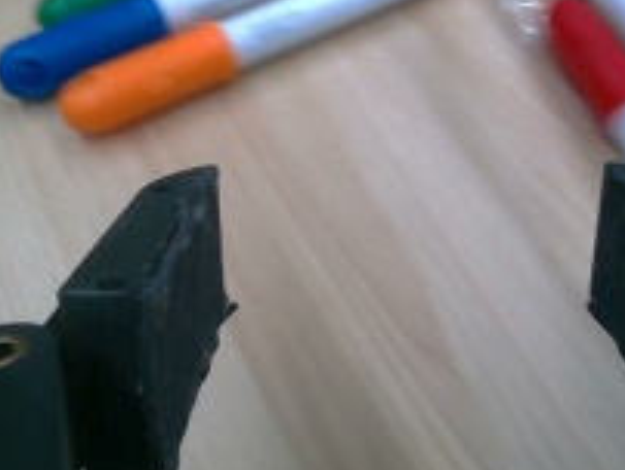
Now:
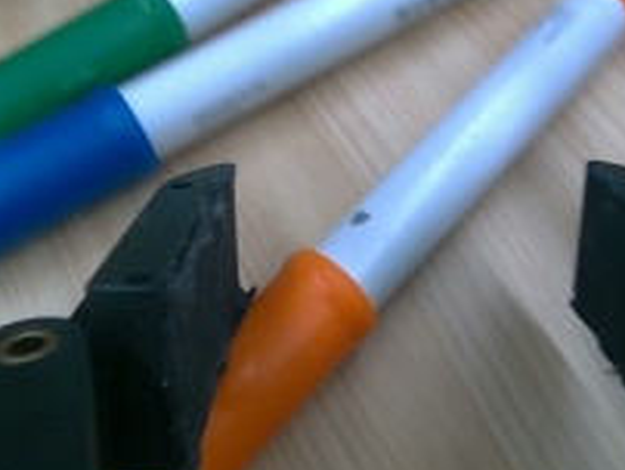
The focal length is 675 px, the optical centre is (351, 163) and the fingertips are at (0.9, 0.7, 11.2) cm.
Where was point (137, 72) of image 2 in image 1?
out of view
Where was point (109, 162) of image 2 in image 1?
[141, 30]
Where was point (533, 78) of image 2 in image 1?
out of view
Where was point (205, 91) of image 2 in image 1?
out of view
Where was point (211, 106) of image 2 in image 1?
[205, 3]
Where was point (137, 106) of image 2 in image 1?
[158, 1]
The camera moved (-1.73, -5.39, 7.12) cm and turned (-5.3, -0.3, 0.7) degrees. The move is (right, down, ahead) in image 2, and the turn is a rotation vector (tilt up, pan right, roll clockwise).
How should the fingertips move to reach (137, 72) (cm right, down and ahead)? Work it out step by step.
Match in image 1: out of view, so can't triangulate
Depth ≈ 12.6 cm
Right of the camera = (x − centre x) × depth ÷ focal length = (137 − 351) × 12.6 ÷ 675 = -4.0 cm
Down from the camera = (y − centre y) × depth ÷ focal length = (72 − 163) × 12.6 ÷ 675 = -1.7 cm
From the fingertips = (right, down, depth) − fingertips = (-4.0, -1.7, 12.6) − (0.9, 0.7, 11.2) = (-4.9, -2.4, 1.4) cm
Is that point where the fingertips would close? no
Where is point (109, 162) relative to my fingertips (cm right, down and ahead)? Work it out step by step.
Match in image 1: (141, 30)
Lens distortion: small
With the camera's turn undone = (141, 30) rotated by (5.3, 0.3, -0.7) degrees = (138, -33)
Disparity in y = -33 − 162 = -195 px
Pixels from centre = -33 − 163 = -196 px
Depth = (focal length × move down − pixels from centre × move ahead) ÷ disparity = (675 × (-5.39) − (-196) × 7.12) ÷ (-195) = (-3638.25 − (-1395.52)) ÷ (-195) = -2242.73 ÷ (-195) = 11.5 cm
Right of the camera = (x − centre x) × depth ÷ focal length = (109 − 351) × 11.5 ÷ 675 = -4.1 cm
Down from the camera = (y − centre y) × depth ÷ focal length = (162 − 163) × 11.5 ÷ 675 = 0.0 cm
From the fingertips = (right, down, depth) − fingertips = (-4.1, 0.0, 11.5) − (0.9, 0.7, 11.2) = (-5.0, -0.7, 0.3) cm
Is that point where the fingertips would close? no
